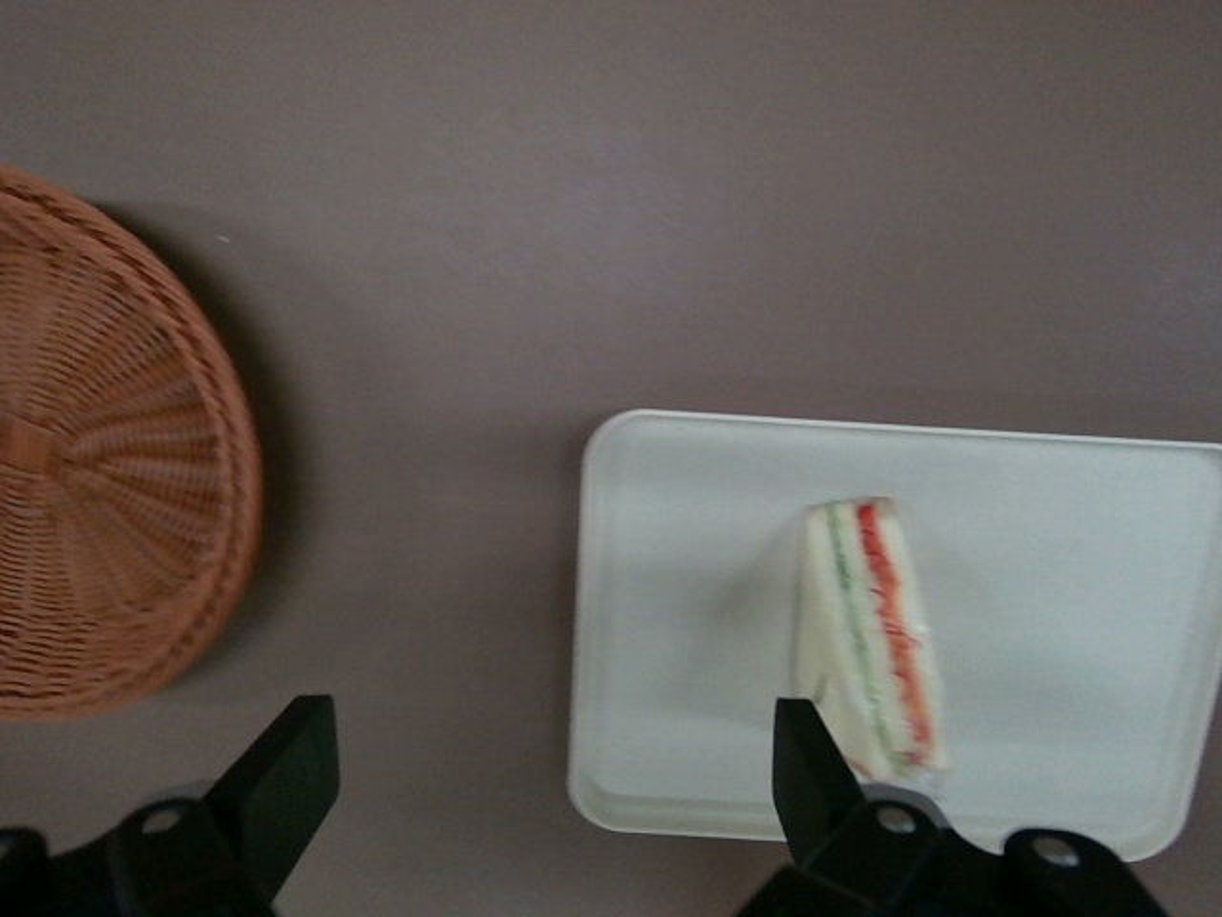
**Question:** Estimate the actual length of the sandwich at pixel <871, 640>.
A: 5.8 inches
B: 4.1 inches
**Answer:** A

